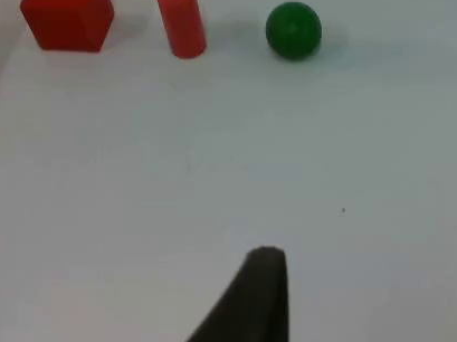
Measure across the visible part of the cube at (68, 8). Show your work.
True size ≈ 7.3 cm
Edge pixels: (20, 7), (113, 10)
Size in pixels = √((113 − 20)² + (10 − 7)²) = 93 px
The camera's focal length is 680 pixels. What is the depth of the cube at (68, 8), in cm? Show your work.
Depth = focal length × true size / size in pixels = 680 × 7.3 / 93 = 53.4 cm
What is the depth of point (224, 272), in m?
0.417
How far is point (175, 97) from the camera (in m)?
0.513
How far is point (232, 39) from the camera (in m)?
0.552
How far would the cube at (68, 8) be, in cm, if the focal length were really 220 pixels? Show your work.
Depth = focal length × true size / size in pixels = 220 × 7.3 / 93 = 17.3 cm
